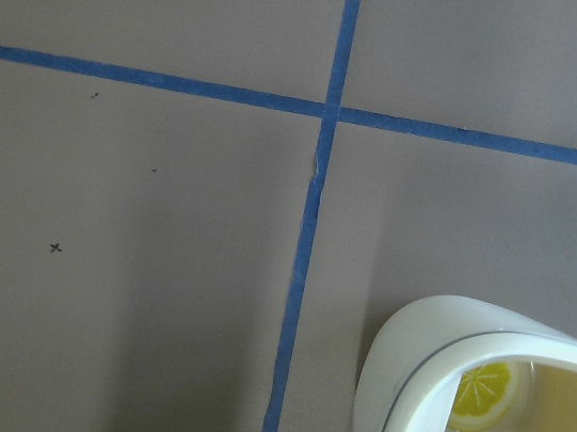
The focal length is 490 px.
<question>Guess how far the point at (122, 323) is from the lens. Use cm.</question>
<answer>34.2 centimetres</answer>
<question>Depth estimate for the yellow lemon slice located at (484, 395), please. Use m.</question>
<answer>0.323 metres</answer>
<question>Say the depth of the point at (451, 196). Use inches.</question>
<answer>12.8 inches</answer>
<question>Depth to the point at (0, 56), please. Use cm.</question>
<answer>34.3 centimetres</answer>
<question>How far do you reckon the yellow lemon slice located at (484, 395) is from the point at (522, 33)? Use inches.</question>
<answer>9.5 inches</answer>
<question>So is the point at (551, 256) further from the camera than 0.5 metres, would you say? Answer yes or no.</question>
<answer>No</answer>
